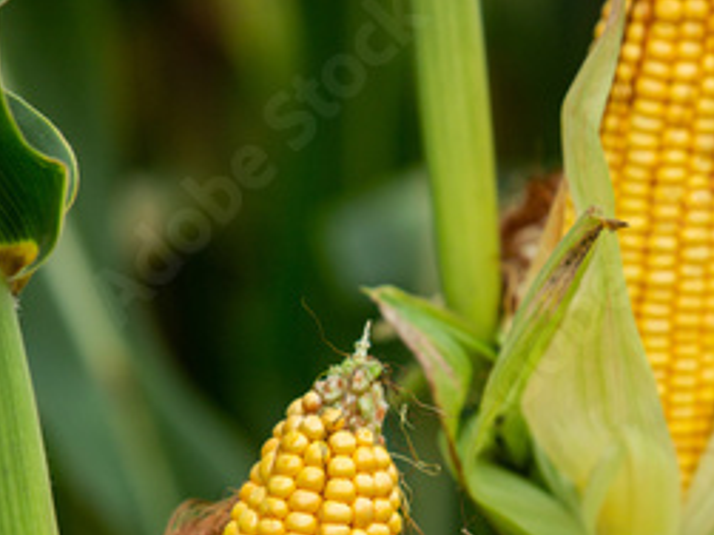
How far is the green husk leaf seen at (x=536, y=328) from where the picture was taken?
58.4cm
